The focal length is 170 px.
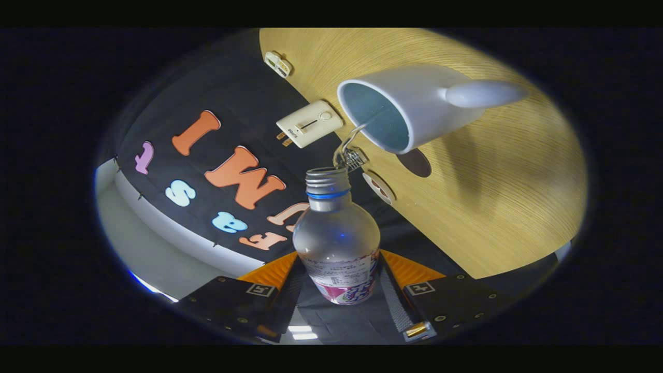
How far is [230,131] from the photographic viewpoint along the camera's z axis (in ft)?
2.006

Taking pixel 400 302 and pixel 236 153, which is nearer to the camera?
pixel 400 302

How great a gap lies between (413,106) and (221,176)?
91.0 centimetres

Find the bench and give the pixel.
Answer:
(497,207)

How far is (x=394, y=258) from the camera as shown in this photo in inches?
4.44

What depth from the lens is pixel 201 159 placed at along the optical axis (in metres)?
0.633

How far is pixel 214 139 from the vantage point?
603 millimetres

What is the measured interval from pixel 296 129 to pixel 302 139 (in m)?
0.036

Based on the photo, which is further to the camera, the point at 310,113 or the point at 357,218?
the point at 310,113

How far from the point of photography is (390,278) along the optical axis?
0.087 meters

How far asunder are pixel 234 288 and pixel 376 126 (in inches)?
6.66

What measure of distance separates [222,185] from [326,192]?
88.9cm

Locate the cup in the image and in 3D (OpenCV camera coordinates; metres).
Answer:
(409, 106), at (0.037, -0.049, 0.068)

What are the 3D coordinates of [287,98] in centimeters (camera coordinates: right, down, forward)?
(-19.9, -45.8, 58.8)

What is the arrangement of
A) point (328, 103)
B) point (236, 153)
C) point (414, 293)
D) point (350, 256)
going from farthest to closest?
1. point (236, 153)
2. point (328, 103)
3. point (350, 256)
4. point (414, 293)

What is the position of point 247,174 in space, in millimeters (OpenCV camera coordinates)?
(-447, -111, 779)

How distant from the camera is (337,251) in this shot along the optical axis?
0.097 meters

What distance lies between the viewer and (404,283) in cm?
7.7

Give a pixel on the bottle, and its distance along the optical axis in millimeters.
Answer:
(337,243), 97 millimeters

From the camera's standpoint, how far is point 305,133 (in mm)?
422
